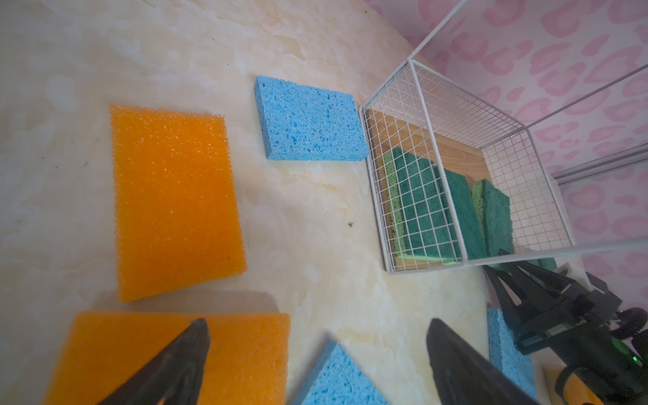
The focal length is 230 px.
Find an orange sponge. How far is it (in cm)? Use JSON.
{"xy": [179, 241], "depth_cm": 14.0}
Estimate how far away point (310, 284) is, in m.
0.20
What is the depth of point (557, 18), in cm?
40.9
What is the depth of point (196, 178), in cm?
15.6
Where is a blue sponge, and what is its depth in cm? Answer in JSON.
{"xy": [311, 128], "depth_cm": 22.8}
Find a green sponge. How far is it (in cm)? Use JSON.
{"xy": [491, 201], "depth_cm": 33.9}
